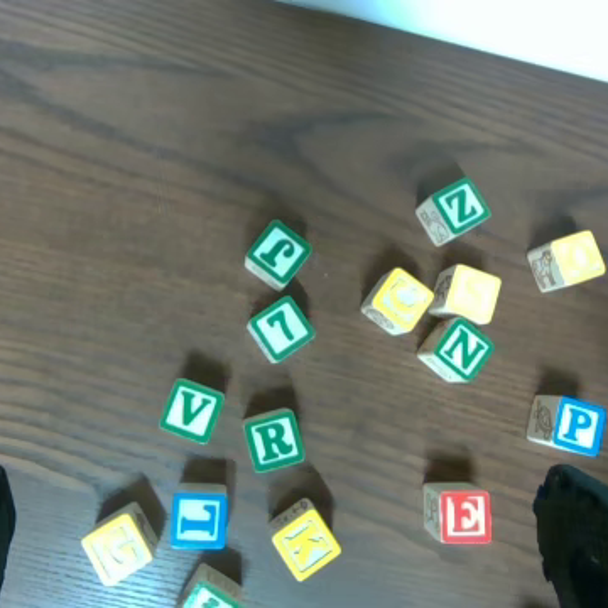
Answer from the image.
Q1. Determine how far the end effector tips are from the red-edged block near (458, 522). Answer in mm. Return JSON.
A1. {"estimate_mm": 268}

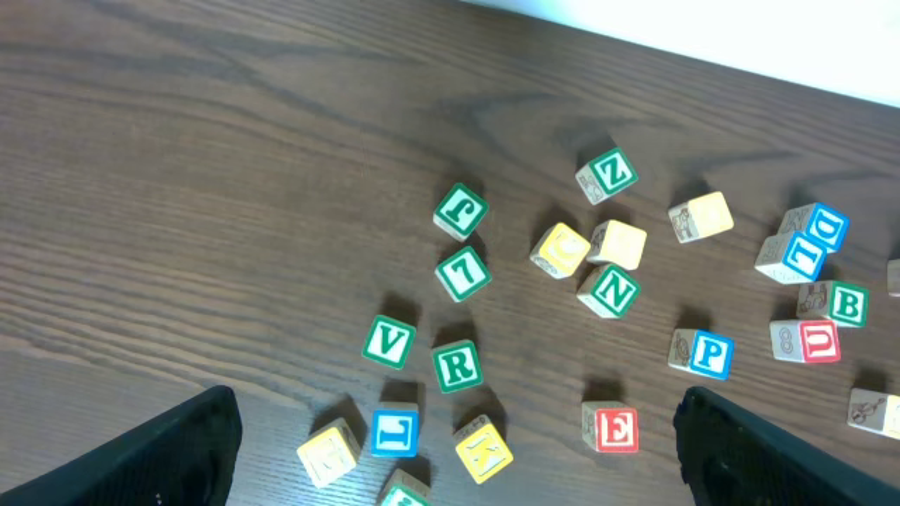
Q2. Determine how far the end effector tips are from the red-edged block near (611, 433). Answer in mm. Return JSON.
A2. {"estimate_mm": 268}

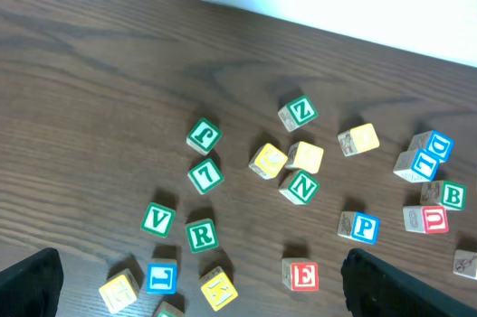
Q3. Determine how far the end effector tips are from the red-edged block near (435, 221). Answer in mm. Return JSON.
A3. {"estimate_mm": 372}

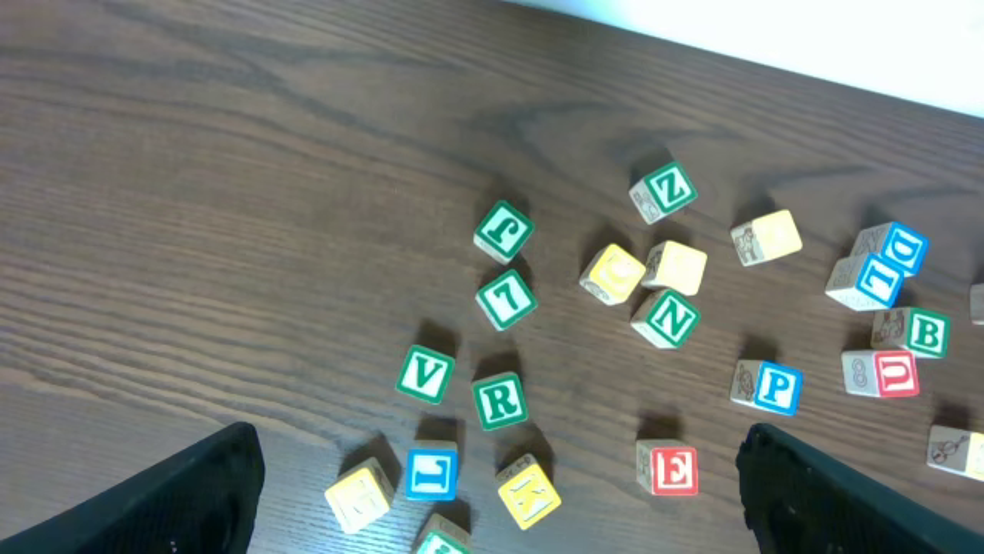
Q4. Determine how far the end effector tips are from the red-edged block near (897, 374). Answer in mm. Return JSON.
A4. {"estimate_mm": 372}

